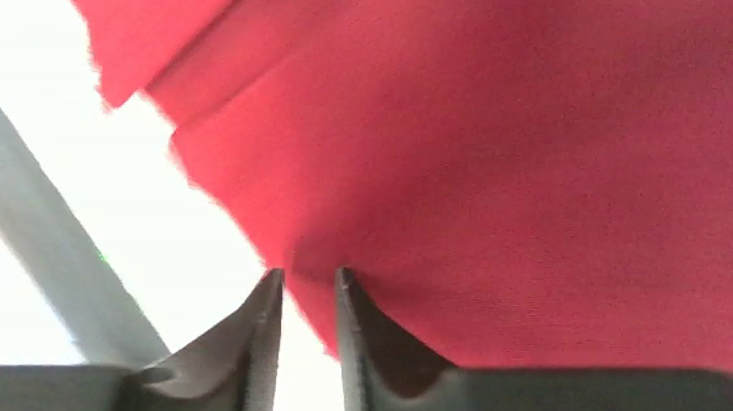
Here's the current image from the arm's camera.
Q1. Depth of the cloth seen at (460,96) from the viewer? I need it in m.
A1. 0.101

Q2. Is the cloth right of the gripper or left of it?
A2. right

